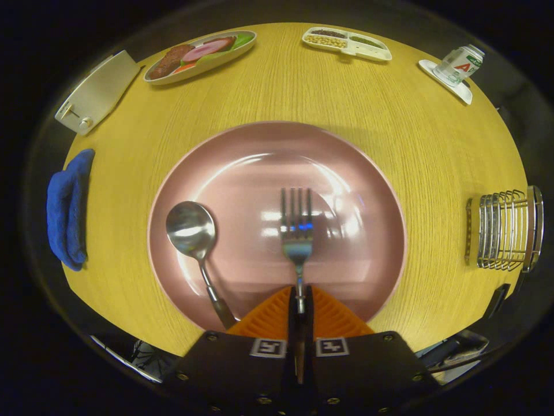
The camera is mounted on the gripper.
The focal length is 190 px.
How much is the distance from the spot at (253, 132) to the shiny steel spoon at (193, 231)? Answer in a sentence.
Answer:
Taking depth into account, the spot at (253, 132) and the shiny steel spoon at (193, 231) are 10.2 centimetres apart.
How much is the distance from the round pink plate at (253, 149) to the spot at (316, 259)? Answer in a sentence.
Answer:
Taking depth into account, the round pink plate at (253, 149) and the spot at (316, 259) are 11.4 centimetres apart.
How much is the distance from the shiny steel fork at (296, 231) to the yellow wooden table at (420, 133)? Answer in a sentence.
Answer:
Taking depth into account, the shiny steel fork at (296, 231) and the yellow wooden table at (420, 133) are 20.2 centimetres apart.
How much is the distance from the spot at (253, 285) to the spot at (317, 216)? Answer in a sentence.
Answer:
Taking depth into account, the spot at (253, 285) and the spot at (317, 216) are 8.4 centimetres apart.
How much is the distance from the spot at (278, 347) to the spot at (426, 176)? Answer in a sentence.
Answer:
Taking depth into account, the spot at (278, 347) and the spot at (426, 176) are 21.5 centimetres apart.
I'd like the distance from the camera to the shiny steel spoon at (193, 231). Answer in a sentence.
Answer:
The shiny steel spoon at (193, 231) appears at a camera distance of 13.9 centimetres.
